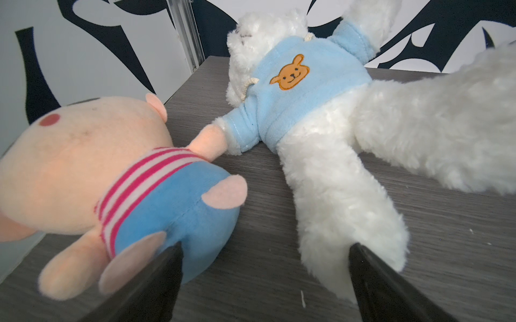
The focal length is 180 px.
### Given the gripper's current pointing direction, how far ahead of the fingertips is the white teddy bear at column 321, row 117?
9 centimetres

### What translation of the gripper, in its own frame, lands the fingertips on the pink doll at column 97, row 172?
Left by 10 centimetres, then up by 3 centimetres, then forward by 3 centimetres

### What left-right shift would put the TCP in line with the white teddy bear at column 321, row 117?
Right by 5 centimetres

